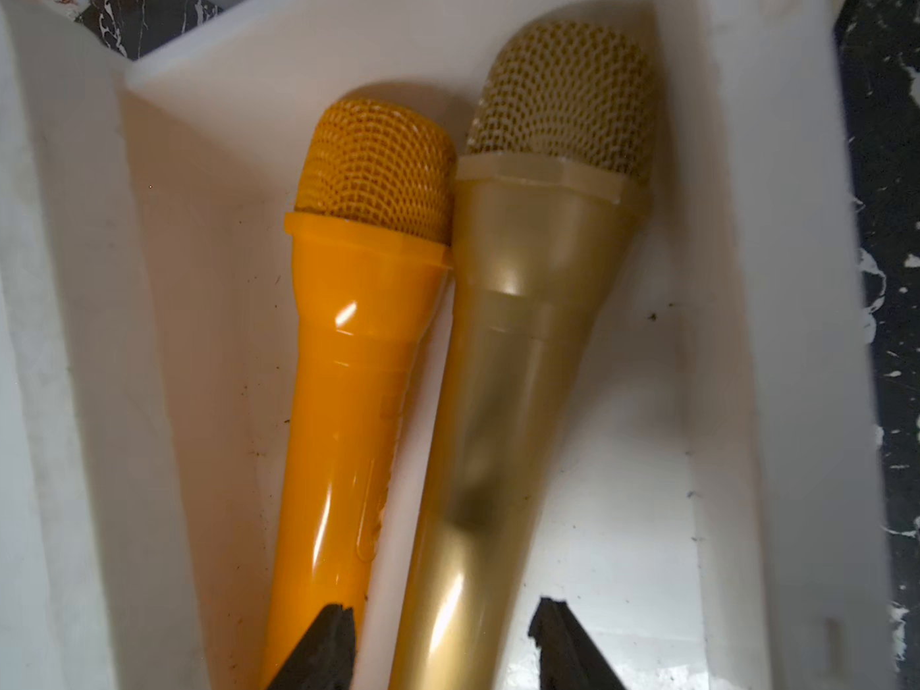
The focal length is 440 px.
Q: How far to the side of the end effector does the open white drawer at <791, 382> lie in centimetres? Roughly is fine. Number only. Count right as positive.
A: 5
